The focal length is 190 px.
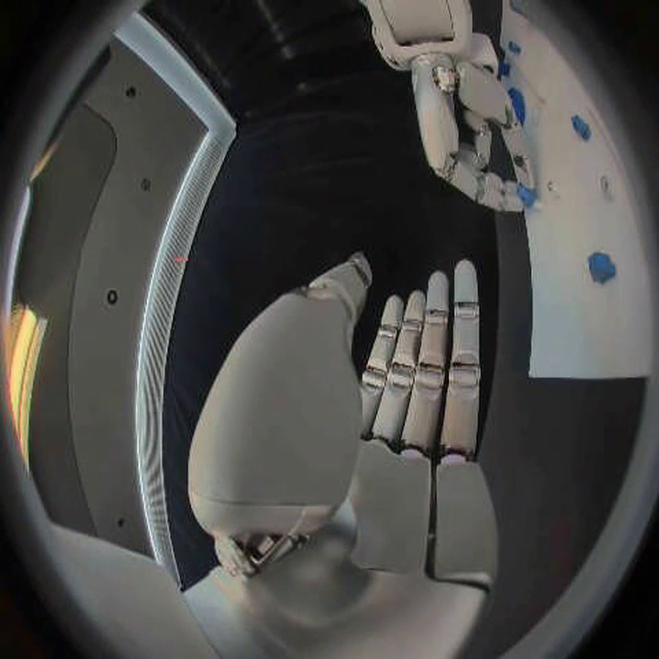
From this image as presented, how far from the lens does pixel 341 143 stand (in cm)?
71.1

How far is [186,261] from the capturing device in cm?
106.0

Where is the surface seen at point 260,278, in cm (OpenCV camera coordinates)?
(-30.9, -17.7, 74.5)

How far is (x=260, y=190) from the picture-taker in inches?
33.91

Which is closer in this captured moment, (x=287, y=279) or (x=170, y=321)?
(x=287, y=279)

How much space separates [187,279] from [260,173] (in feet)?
2.414

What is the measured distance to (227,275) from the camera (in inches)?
33.01

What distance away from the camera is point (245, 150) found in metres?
1.048

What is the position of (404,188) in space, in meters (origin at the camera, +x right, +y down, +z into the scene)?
(0.256, -0.403, 0.561)

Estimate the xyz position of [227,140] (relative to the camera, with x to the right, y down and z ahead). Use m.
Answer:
(-0.897, -1.290, 1.111)

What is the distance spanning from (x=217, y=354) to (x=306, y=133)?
1.061m

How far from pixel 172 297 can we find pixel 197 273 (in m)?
0.299

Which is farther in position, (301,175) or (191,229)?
(191,229)

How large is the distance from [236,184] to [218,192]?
21.9 cm

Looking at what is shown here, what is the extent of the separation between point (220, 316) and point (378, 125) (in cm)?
105.9

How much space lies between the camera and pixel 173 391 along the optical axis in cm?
91.1

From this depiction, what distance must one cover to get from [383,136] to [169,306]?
1529 mm

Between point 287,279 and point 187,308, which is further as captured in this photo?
point 187,308

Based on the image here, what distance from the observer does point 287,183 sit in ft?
2.587

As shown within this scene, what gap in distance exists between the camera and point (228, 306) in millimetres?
797

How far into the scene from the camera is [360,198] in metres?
0.625
